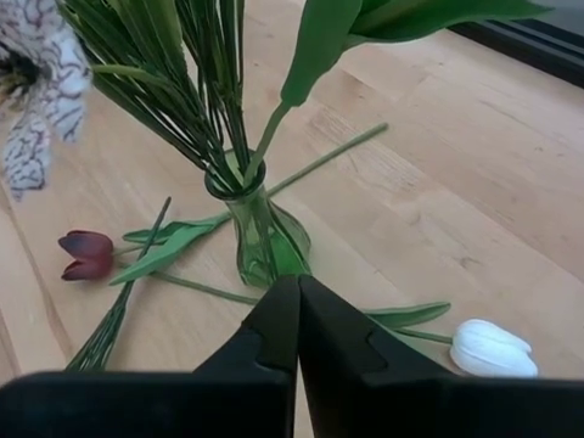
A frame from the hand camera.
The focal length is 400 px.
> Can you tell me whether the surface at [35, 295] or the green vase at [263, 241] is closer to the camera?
The green vase at [263, 241] is in front.
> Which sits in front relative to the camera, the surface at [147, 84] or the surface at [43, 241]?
The surface at [147, 84], by the look of it.
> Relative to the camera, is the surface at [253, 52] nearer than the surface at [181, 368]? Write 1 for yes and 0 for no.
0
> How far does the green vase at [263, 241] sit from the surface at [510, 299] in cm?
Around 17.9 centimeters.
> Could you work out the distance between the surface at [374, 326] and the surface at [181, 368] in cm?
Looks like 26.3 centimeters.
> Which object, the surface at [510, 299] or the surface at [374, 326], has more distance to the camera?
The farther one is the surface at [510, 299].
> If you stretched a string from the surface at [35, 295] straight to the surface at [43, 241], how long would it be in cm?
6.0 centimeters or so.
